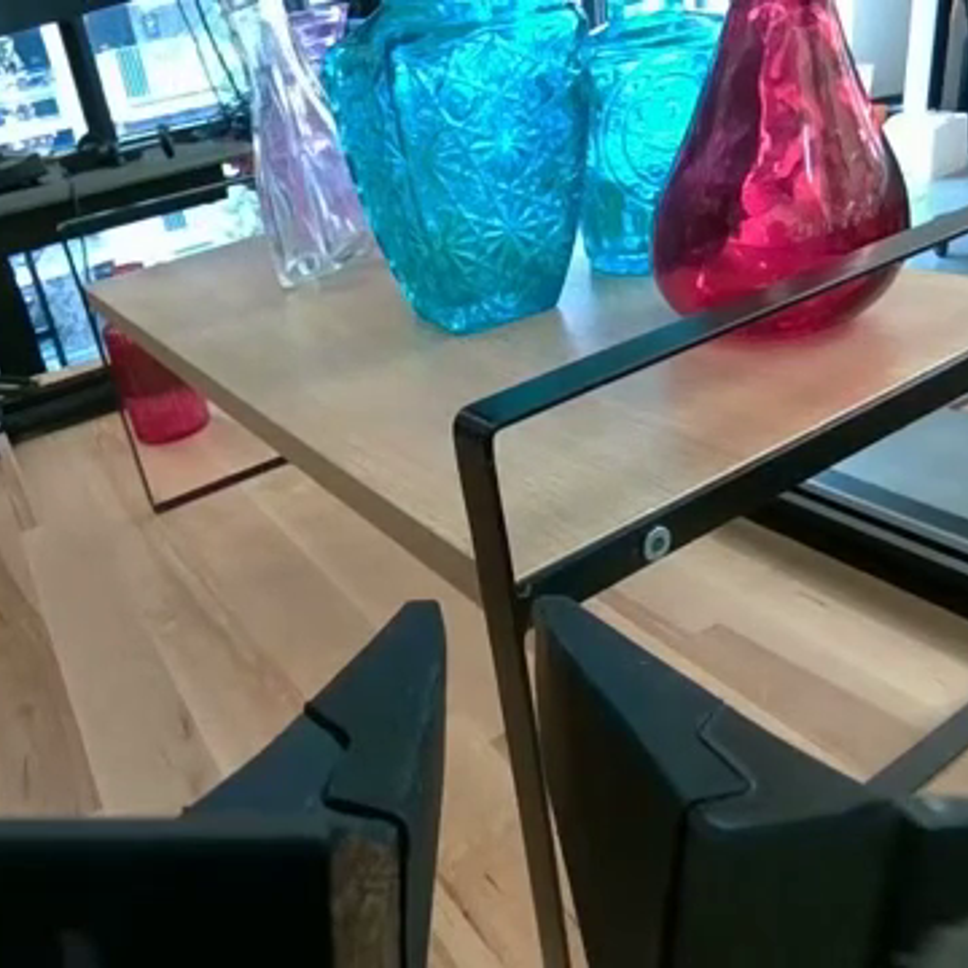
Prompt: If the arm was aimed at the red vase near (786,197) but stopped at the large teal-blue vase near (453,76), on which side of its target did it miss, right or left?
Response: left

Prompt: From which side should air be blown at the red vase near (786,197) to move it toward the photo's middle, left or right?
Response: right

